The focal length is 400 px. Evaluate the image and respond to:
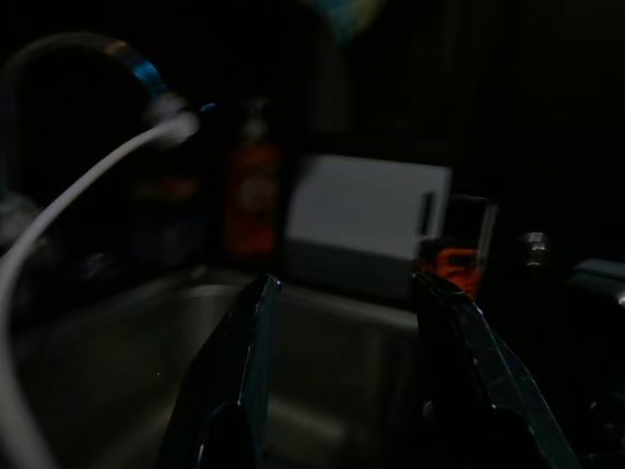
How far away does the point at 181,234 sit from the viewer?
24.82 inches

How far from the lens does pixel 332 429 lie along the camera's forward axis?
57.9cm

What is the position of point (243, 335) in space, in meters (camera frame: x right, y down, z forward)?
(-0.015, 0.021, 0.080)

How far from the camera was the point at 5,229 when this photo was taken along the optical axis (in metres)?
0.404

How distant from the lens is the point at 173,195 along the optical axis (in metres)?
0.603

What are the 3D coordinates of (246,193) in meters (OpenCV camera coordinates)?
(-0.117, -0.065, 0.675)

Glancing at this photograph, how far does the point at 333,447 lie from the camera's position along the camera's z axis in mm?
559

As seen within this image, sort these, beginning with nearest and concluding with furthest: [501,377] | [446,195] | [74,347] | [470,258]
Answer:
[501,377] < [74,347] < [470,258] < [446,195]

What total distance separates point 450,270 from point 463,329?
0.509 m

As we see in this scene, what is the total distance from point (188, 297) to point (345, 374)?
257 mm

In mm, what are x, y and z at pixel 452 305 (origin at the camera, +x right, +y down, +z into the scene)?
(29, 16, 85)

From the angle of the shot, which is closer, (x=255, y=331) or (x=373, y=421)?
(x=255, y=331)

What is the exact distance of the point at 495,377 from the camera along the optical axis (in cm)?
6.8

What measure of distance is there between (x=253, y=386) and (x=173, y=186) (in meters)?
0.571

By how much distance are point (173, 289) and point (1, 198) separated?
0.239 meters

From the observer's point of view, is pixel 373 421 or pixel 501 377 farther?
pixel 373 421

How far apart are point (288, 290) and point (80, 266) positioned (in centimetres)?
28.3

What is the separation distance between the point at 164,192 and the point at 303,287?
25.5 centimetres

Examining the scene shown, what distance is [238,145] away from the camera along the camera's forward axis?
67.3 centimetres

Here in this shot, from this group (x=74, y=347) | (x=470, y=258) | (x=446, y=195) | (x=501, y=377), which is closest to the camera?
(x=501, y=377)

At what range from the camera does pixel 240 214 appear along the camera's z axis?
68.6 cm

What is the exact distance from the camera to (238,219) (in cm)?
68.7

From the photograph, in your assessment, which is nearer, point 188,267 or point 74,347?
point 74,347
